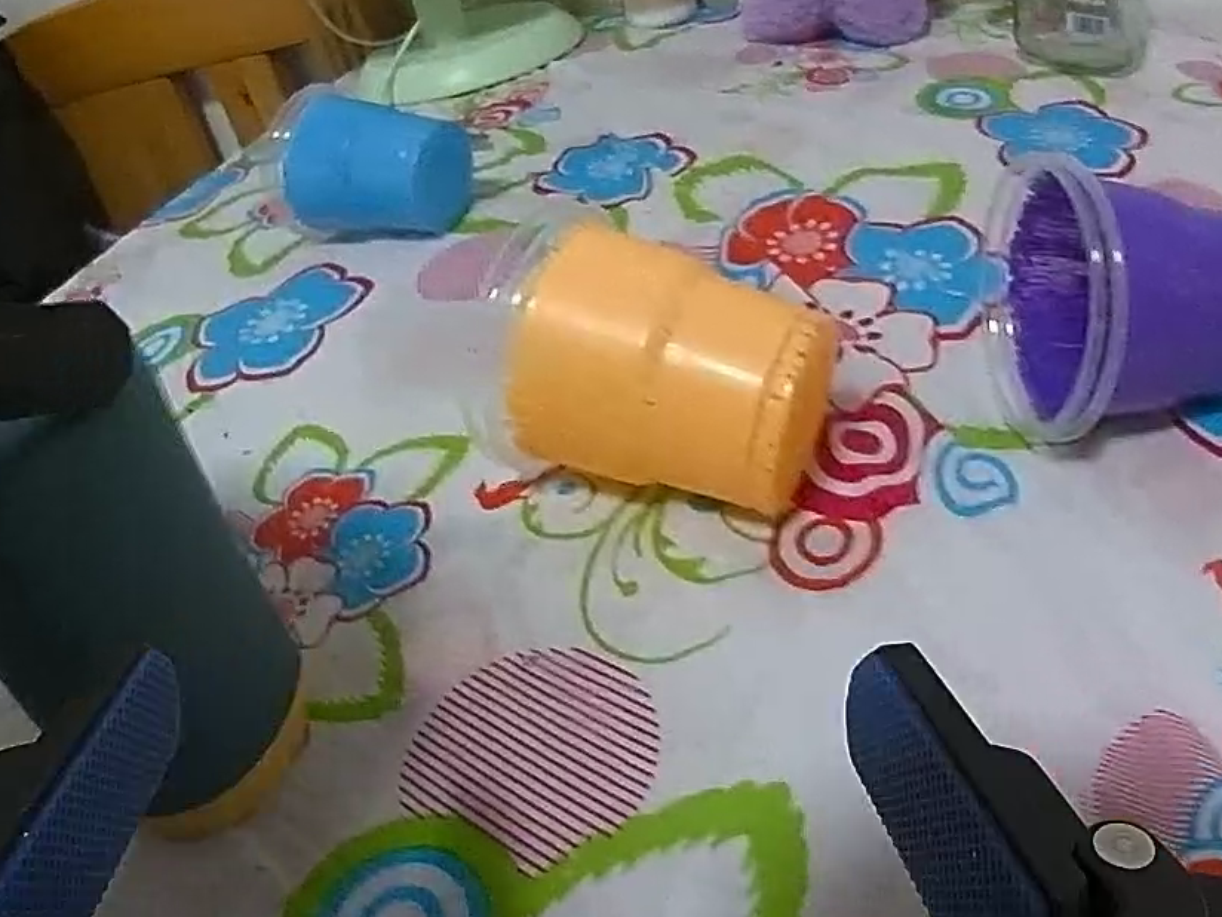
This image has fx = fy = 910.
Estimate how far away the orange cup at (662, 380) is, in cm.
23.2
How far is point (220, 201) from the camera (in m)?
0.56
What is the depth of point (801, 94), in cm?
45.5
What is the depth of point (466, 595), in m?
0.24
